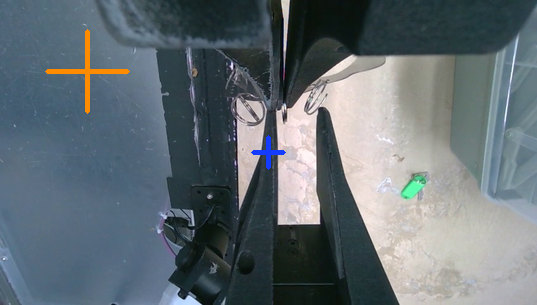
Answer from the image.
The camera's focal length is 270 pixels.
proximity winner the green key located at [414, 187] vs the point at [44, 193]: The green key located at [414, 187].
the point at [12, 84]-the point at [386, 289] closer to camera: The point at [386, 289].
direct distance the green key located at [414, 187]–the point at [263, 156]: 39.4 cm.
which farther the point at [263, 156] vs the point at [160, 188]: The point at [160, 188].
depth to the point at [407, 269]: 51.8 cm.
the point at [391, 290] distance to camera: 10.8 cm.
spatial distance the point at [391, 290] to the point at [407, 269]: 49.8 cm.
